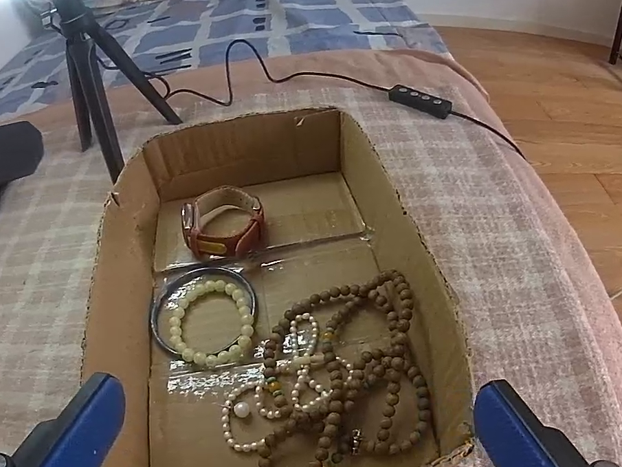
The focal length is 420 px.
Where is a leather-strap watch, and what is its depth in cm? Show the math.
Pixel: (206, 245)
Endpoints: (181, 224), (263, 219)
Size in the image = sqrt((263 - 181)^2 + (224 - 219)^2) = 82 px
True size ≈ 5.6 cm
Depth = focal length * true size / size in the image = 420 * 5.6 / 82 = 28.7 cm
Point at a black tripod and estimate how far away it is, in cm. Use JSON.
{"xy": [84, 34], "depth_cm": 30.2}
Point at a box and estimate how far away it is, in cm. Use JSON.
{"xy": [339, 224], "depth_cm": 30.5}
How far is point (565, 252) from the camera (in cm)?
29.0
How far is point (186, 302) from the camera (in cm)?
27.1
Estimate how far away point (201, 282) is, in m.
0.281
